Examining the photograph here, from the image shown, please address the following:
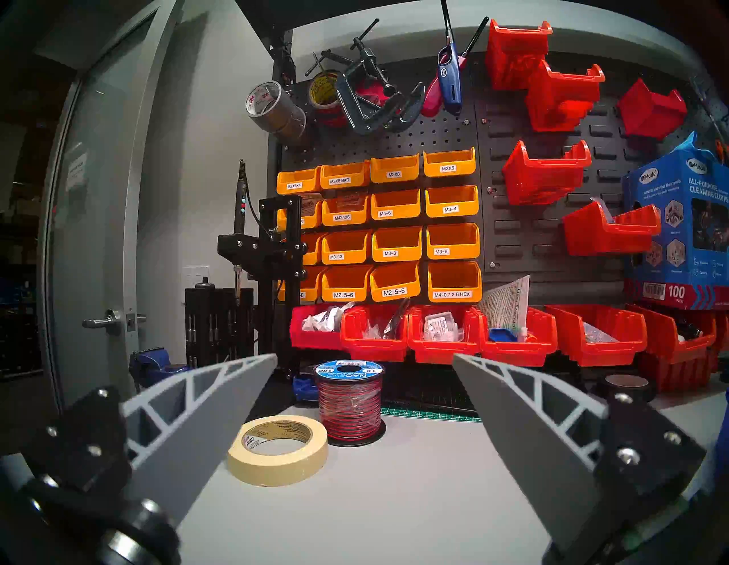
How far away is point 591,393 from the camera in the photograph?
1.418 feet

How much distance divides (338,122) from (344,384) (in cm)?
54.3

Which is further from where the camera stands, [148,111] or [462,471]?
[148,111]

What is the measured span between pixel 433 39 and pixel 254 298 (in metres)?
0.851

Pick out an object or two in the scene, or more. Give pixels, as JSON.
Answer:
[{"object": "wire spool", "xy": [350, 398]}, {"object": "masking tape roll", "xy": [277, 450]}]

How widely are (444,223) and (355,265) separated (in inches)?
7.50

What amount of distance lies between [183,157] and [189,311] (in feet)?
2.425

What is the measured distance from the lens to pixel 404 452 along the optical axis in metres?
0.311

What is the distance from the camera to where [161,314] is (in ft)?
2.997

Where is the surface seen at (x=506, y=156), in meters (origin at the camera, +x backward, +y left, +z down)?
(-0.526, -0.290, -0.257)

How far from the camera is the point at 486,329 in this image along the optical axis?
37.8 cm

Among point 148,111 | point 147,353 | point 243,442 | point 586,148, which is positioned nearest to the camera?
point 243,442

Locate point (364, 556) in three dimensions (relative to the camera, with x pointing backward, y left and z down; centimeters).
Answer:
(-16.8, -0.1, 20.0)

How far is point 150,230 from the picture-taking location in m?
0.929

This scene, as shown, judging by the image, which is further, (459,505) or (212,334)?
(212,334)

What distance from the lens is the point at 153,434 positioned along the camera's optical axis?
0.201 ft

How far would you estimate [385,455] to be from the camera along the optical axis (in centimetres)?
30.8

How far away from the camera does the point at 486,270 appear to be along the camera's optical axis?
1.770 ft
